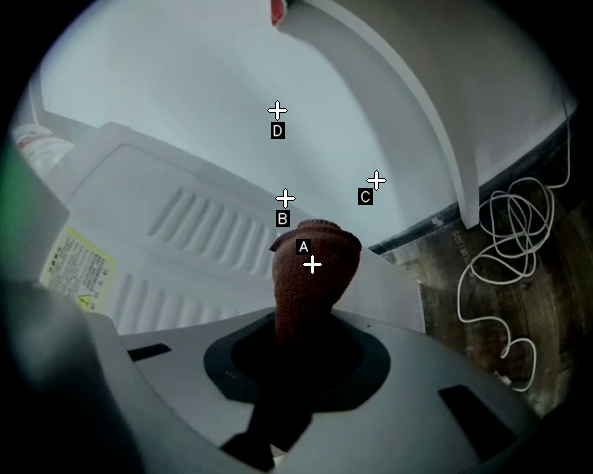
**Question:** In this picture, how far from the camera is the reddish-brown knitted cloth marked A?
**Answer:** 8 cm

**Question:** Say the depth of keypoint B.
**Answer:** 39 cm

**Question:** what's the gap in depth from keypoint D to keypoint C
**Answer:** 10 cm

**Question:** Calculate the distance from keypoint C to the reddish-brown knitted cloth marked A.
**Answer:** 33 cm

